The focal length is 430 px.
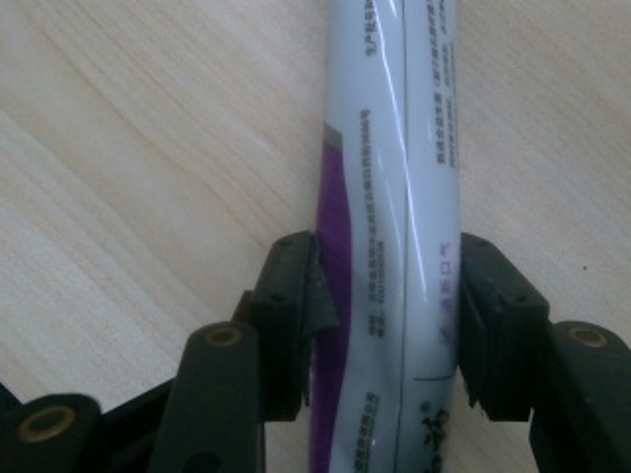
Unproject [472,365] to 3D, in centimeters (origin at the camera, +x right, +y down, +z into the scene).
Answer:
(2.8, 2.3, 7.5)

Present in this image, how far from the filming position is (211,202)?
12.2 centimetres

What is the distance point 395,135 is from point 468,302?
0.033 meters

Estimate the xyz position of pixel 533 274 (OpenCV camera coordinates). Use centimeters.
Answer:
(6.2, 1.1, 11.8)

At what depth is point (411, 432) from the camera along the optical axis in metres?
0.078

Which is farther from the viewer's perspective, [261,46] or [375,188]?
[261,46]

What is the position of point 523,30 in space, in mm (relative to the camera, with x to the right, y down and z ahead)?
(60, -59, 120)

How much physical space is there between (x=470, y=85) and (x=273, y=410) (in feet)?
0.331

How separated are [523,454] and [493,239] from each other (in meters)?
0.061

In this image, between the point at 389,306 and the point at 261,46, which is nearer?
the point at 389,306

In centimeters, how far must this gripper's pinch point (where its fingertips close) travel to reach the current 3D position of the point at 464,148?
4.3

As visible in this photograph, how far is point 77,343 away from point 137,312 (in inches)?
0.74

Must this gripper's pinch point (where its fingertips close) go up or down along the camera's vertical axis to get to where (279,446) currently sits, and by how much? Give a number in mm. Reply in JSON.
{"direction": "down", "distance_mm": 53}

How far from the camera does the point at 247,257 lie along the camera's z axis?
122 mm

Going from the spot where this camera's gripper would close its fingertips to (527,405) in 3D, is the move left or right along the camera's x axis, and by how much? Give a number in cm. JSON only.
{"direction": "right", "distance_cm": 2.1}

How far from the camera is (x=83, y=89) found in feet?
0.409

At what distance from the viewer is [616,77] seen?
118mm

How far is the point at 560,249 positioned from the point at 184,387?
0.353 ft

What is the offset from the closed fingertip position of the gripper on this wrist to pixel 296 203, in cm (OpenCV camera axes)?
(-2.0, -1.6, 1.0)

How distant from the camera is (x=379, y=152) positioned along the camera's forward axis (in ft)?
0.256

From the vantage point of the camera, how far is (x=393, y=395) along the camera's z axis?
78 millimetres

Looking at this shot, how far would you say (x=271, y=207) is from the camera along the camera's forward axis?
122 mm

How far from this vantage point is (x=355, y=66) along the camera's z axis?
7.9 centimetres

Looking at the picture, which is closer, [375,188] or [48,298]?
[375,188]
